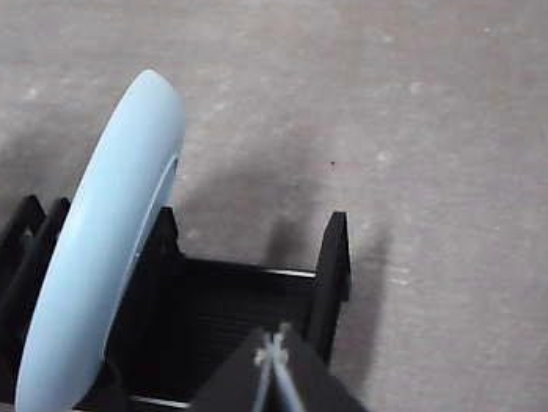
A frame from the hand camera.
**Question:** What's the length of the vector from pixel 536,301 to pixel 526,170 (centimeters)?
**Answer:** 11.4 cm

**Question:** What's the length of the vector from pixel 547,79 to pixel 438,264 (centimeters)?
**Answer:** 21.2 cm

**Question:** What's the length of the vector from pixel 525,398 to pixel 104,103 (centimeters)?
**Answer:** 42.4 cm

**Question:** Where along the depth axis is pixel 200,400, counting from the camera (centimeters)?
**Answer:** 9.9 cm

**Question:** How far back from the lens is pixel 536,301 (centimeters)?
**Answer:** 45.3 cm

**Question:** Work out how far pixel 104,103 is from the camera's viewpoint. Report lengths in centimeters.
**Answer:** 63.4 cm

